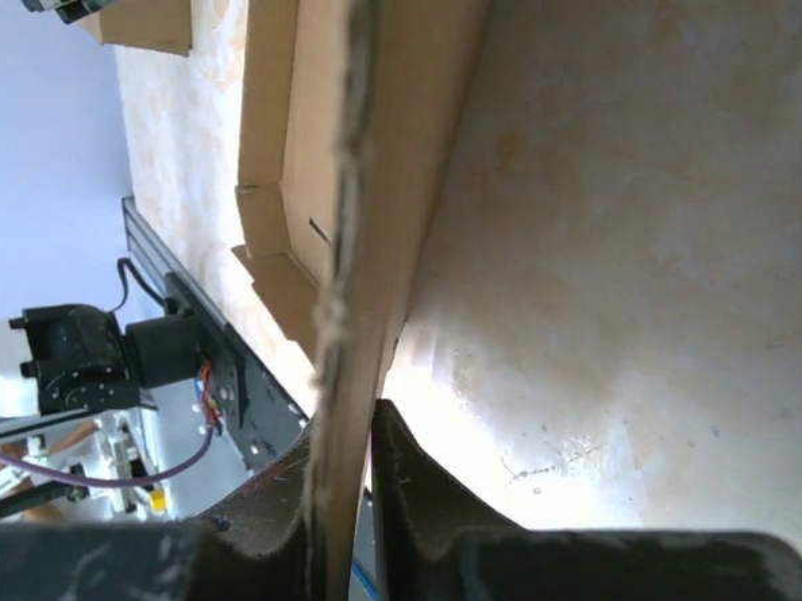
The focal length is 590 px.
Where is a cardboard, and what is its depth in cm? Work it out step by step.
Position in the image: (165, 30)
Edges: (83, 28), (191, 28)
Size in the image = 191 - 83 = 108 px
True size ≈ 7.2 cm
Distance = focal length * true size / size in the image = 590 * 7.2 / 108 = 39.3 cm
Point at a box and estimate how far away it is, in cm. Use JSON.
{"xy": [280, 39], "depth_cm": 27.6}
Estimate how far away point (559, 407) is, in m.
0.199
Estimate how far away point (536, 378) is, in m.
0.204
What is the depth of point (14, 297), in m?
0.730
